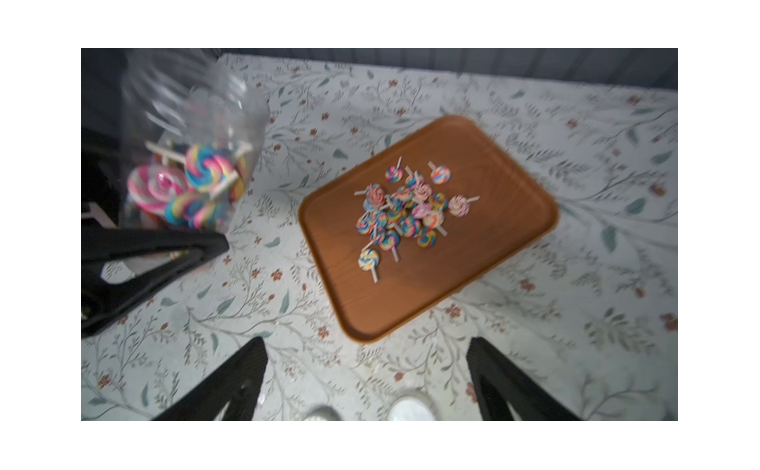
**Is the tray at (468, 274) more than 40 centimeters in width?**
no

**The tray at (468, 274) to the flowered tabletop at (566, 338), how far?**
Best guess: 10.9 centimeters.

